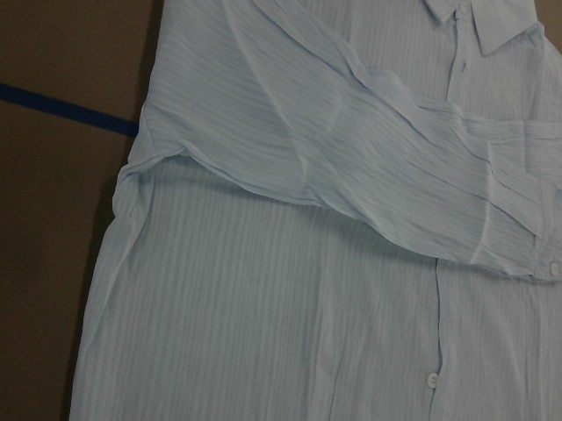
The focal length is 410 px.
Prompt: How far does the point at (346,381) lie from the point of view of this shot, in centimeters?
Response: around 30.3 cm

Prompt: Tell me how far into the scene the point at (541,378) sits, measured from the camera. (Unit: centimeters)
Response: around 39.6 cm

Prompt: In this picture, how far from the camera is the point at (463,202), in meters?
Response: around 0.367 m

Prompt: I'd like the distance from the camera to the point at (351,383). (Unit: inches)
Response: around 12.0 in

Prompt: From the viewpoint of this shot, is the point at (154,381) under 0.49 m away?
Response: yes

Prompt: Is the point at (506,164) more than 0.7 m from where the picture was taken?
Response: no

